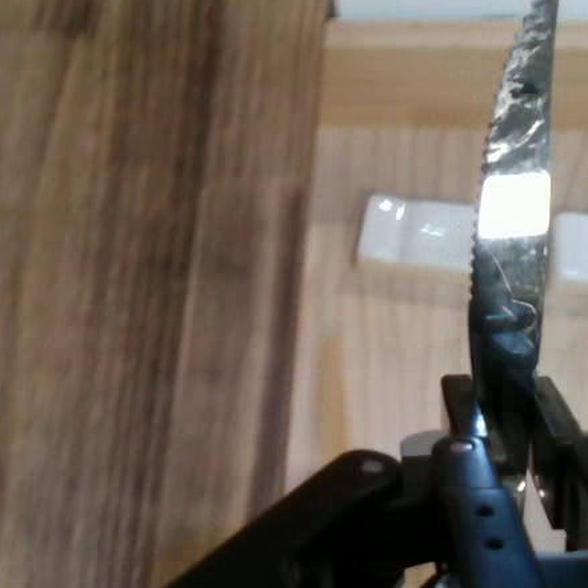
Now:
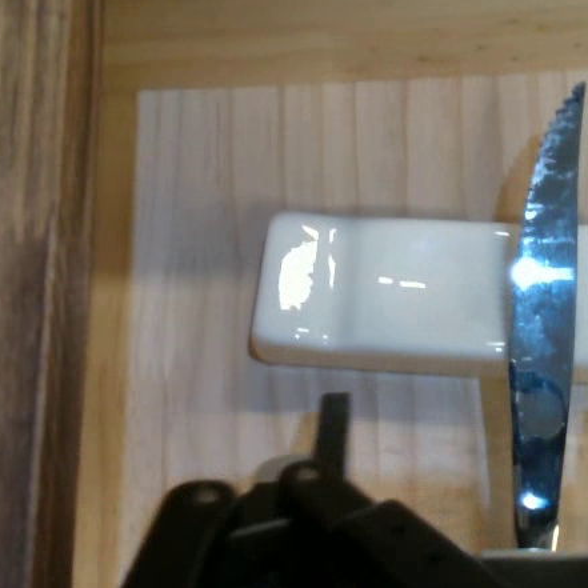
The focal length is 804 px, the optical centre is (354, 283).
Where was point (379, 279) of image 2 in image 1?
[421, 229]
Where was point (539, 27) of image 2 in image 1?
hidden
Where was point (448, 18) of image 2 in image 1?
[466, 103]
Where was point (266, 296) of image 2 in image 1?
[364, 234]
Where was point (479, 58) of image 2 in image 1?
[482, 121]
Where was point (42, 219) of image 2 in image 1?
[299, 183]
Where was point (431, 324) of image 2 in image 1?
[446, 253]
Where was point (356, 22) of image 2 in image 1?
[420, 101]
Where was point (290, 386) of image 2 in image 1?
[371, 283]
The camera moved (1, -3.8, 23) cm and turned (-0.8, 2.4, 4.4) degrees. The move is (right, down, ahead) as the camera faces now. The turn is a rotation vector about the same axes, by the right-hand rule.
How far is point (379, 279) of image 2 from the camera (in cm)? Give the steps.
Same point in image 1: (421, 229)
Lens distortion: small
Corrected for the turn = (421, 229) rotated by (0.8, -2.4, -4.4) degrees = (383, 214)
Parallax in y = 214 - 279 = -65 px
Pixels from centre = 214 - 283 = -69 px
Depth = (focal length · move down - pixels from centre · move ahead) / parallax = (804 · (-3.8) - (-69) · 23) / (-65) = (-3055.2 - (-1587)) / (-65) = -1468.2 / (-65) = 22.6 cm
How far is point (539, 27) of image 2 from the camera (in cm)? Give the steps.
Same point in image 1: hidden, so can't triangulate
Estimated depth ≈ 23.4 cm
